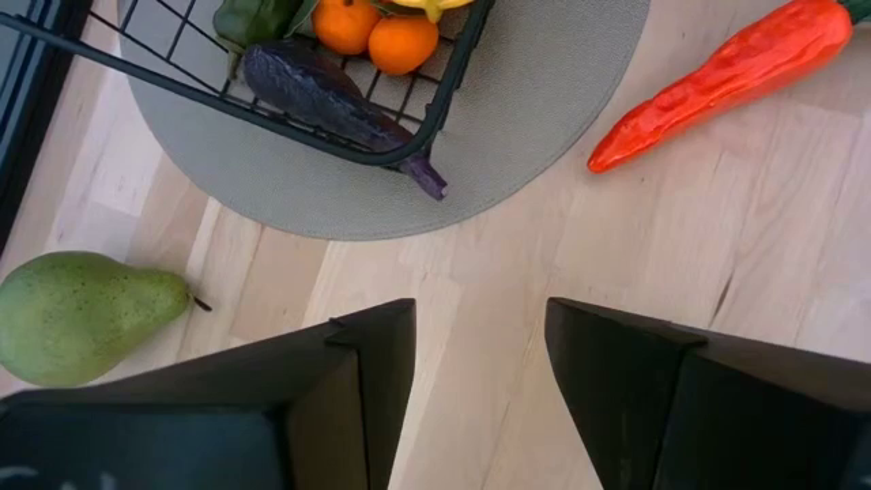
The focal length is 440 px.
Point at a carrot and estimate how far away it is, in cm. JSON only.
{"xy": [720, 75], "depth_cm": 25.7}
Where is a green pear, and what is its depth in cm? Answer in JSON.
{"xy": [82, 316], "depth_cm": 26.0}
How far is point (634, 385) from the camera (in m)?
0.07
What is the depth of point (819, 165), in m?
0.28
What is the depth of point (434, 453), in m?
0.28
